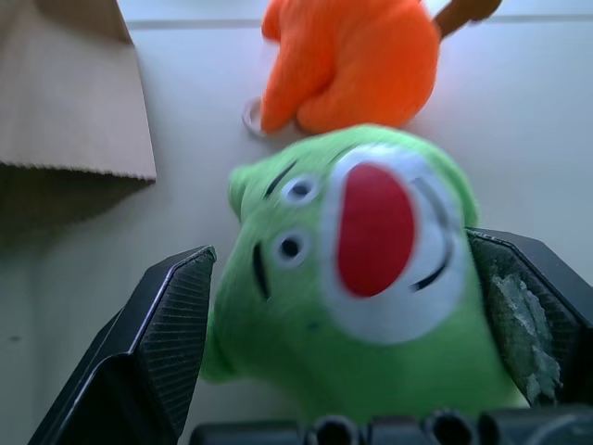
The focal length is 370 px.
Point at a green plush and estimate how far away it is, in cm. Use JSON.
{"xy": [362, 269], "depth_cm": 8.4}
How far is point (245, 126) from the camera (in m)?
0.181
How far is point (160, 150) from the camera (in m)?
0.171
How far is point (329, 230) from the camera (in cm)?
8.8
